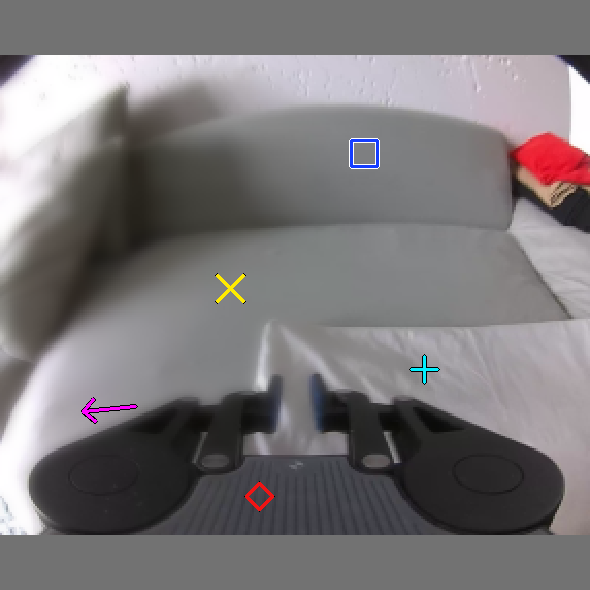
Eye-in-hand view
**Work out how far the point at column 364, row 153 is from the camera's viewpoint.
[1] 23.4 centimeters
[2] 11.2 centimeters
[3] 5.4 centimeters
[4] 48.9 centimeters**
4

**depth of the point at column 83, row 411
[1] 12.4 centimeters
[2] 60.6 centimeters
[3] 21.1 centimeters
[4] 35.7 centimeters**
3

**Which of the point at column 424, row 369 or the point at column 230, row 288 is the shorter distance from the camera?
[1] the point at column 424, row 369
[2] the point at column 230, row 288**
1

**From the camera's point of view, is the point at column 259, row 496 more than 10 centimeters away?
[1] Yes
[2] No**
2

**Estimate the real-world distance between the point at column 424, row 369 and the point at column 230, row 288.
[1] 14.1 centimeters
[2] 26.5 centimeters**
2

